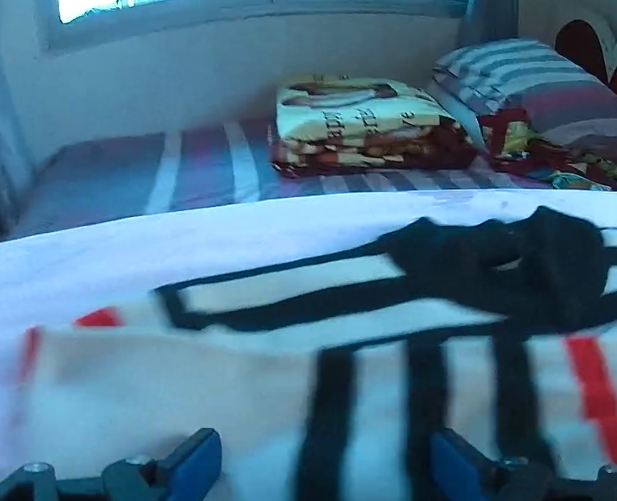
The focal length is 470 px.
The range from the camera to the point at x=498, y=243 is twenty-six centimetres.
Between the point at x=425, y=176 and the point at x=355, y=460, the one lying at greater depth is the point at x=425, y=176.
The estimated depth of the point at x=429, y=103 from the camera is one hundred nineteen centimetres.
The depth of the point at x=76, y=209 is one hundred five centimetres.
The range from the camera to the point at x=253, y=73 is one hundred fifty-six centimetres.
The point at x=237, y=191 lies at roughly one hundred six centimetres from the camera.
